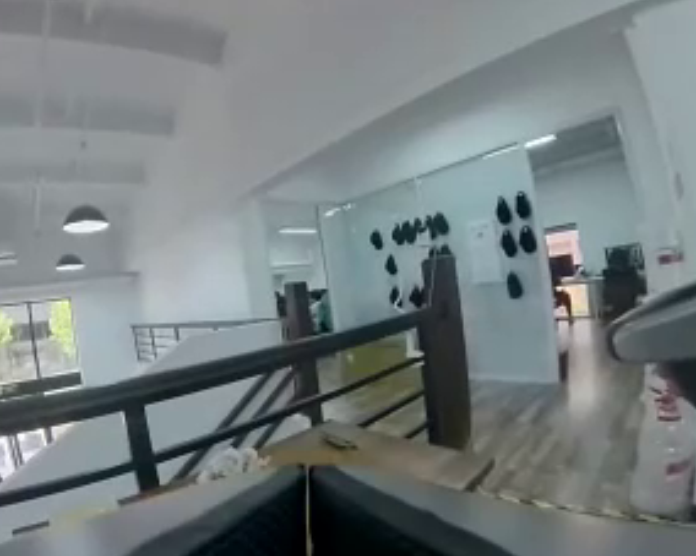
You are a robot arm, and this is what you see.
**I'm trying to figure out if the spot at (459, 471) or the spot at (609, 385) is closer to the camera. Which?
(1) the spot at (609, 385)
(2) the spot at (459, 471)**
(2)

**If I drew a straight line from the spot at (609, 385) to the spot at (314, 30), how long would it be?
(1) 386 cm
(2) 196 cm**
(1)

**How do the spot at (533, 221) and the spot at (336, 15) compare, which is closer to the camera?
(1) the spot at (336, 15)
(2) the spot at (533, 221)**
(1)

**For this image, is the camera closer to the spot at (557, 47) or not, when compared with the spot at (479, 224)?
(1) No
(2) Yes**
(2)

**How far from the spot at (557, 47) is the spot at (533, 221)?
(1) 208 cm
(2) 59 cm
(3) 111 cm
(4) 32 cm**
(1)

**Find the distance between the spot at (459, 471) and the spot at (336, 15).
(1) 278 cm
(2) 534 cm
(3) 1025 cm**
(1)

